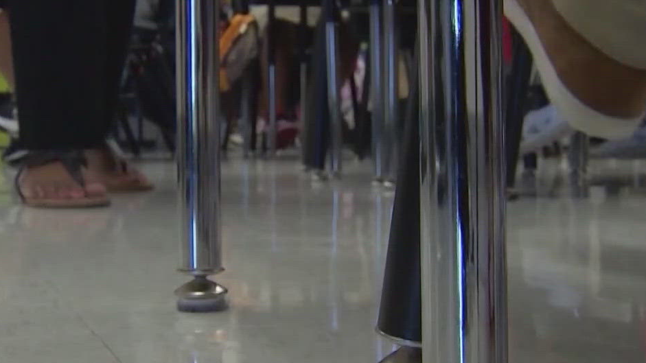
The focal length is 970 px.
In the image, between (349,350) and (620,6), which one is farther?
(620,6)

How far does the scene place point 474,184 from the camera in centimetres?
31

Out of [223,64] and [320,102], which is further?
[223,64]

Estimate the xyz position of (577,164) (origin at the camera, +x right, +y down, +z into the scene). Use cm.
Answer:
(52, -4, 197)

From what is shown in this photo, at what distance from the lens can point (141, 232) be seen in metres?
1.16

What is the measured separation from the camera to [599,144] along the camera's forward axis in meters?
2.61

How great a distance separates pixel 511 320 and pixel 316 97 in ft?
5.22

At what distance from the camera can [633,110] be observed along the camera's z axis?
84cm

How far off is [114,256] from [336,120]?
1190 millimetres

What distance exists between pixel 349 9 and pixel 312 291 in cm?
213

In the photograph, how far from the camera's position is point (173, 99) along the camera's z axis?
3913mm

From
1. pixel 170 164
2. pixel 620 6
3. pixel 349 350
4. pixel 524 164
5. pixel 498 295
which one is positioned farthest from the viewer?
pixel 170 164

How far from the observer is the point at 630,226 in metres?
1.21

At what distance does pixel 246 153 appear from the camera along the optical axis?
3813mm

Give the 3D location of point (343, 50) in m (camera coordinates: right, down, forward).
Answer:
(0.07, -0.43, 3.16)

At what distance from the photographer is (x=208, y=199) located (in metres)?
0.64

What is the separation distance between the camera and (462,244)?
12.1 inches

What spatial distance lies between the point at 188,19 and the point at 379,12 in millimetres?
1263

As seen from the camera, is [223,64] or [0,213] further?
[223,64]

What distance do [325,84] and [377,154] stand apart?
328 mm

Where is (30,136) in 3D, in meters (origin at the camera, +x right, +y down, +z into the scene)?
(-0.42, -0.07, 1.41)

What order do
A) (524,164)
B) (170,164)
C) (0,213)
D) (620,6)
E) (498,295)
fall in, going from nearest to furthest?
1. (498,295)
2. (620,6)
3. (0,213)
4. (524,164)
5. (170,164)

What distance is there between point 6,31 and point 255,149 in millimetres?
1476
